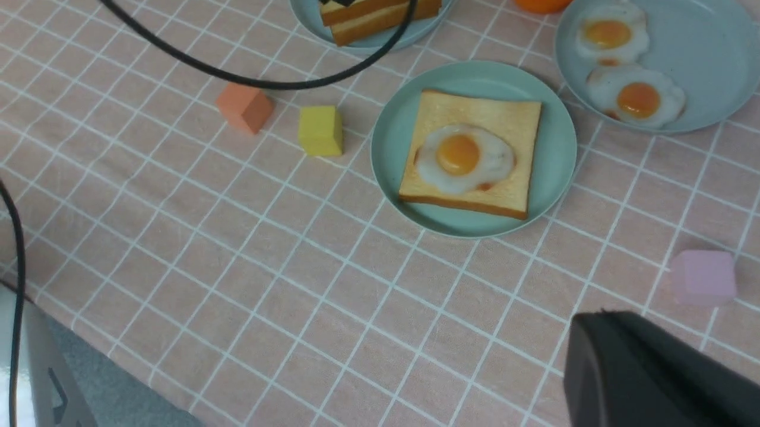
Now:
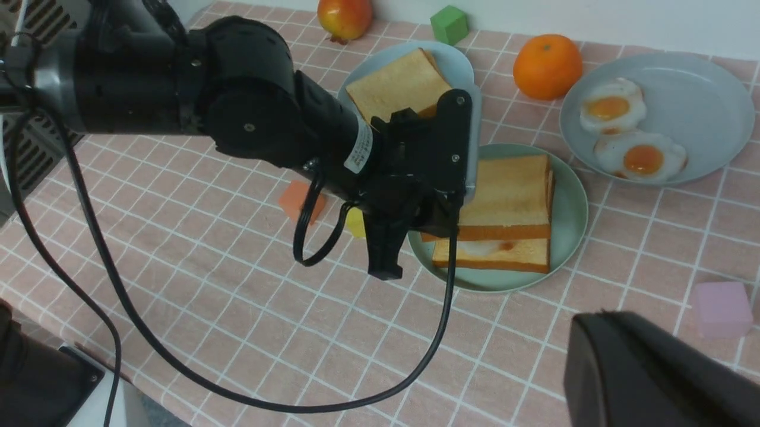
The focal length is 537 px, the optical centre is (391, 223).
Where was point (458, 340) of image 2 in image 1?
[421, 285]
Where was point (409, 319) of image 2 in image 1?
[367, 257]
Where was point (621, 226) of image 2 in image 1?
[607, 174]
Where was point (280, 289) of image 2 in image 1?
[216, 208]
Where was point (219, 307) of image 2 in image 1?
[141, 223]
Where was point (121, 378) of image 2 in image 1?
[25, 299]
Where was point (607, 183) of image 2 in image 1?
[596, 122]
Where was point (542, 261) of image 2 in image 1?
[521, 206]
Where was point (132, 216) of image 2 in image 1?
[29, 98]
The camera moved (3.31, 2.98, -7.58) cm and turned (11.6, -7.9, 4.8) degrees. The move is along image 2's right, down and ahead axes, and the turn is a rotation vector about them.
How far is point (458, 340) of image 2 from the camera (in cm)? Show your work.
Same point in image 1: (421, 285)
Lens distortion: small
Without the rotation = (421, 285) rotated by (-11.6, 7.9, -4.8) degrees = (510, 396)
Disparity in y = 396 − 340 = 56 px
Pixels from centre = 396 − 223 = 173 px
Depth = (focal length × move down − pixels from centre × move ahead) ÷ disparity = (537 × 2.98 − 173 × (-7.58)) ÷ 56 = (1600.26 − (-1311.34)) ÷ 56 = 2911.6 ÷ 56 = 52.0 cm
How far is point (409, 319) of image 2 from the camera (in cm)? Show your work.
Same point in image 1: (367, 257)
Lens distortion: small
Without the rotation = (367, 257) rotated by (-11.6, 7.9, -4.8) degrees = (450, 368)
Disparity in y = 368 − 319 = 49 px
Pixels from centre = 368 − 223 = 145 px
Depth = (focal length × move down − pixels from centre × move ahead) ÷ disparity = (537 × 2.98 − 145 × (-7.58)) ÷ 49 = (1600.26 − (-1099.1)) ÷ 49 = 2699.36 ÷ 49 = 55.1 cm
